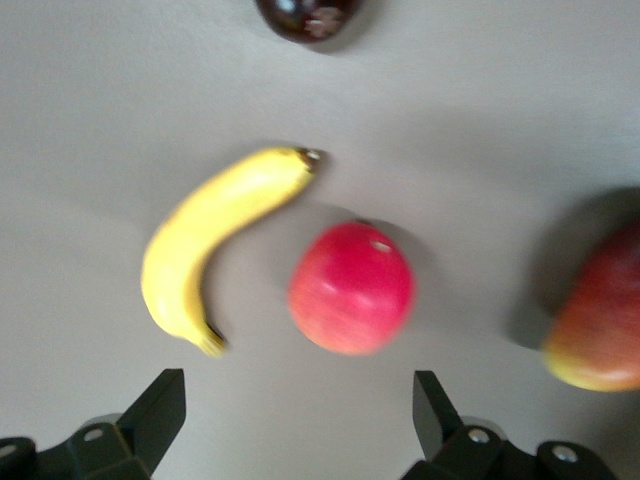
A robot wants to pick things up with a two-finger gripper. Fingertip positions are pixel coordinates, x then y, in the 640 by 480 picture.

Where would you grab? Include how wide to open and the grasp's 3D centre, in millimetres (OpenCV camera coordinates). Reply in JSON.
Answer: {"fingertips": [[284, 263], [423, 311]], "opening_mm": 90, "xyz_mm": [18, 26, 239]}

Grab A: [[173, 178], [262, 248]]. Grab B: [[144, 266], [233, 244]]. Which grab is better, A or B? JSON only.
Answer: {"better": "A", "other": "slips"}

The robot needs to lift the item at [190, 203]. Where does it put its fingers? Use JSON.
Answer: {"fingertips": [[163, 211], [234, 254]]}

